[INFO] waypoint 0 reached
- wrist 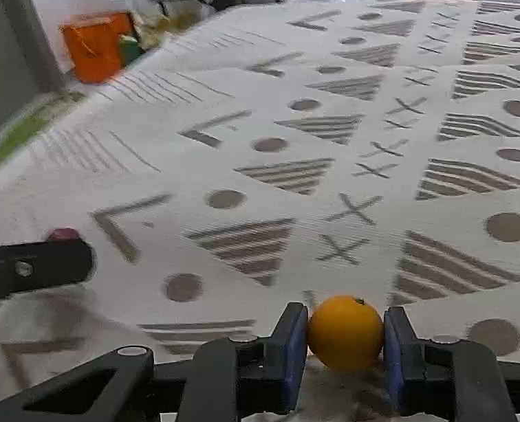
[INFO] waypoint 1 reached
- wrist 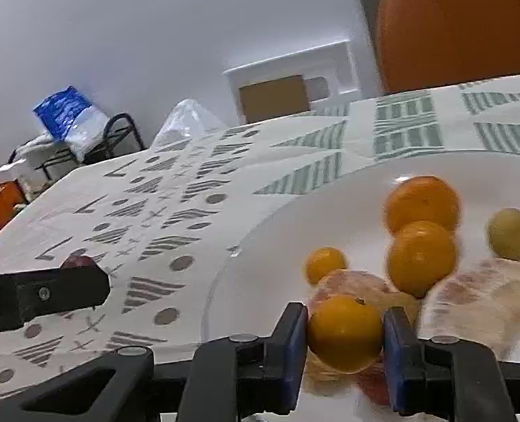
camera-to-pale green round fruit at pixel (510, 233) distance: 23.2 centimeters
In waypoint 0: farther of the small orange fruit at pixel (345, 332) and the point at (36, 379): the point at (36, 379)
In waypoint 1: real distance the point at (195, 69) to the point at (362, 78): 61.6 centimeters
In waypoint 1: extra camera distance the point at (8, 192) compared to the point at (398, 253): 205.8 centimeters
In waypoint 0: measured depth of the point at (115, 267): 23.4 centimeters
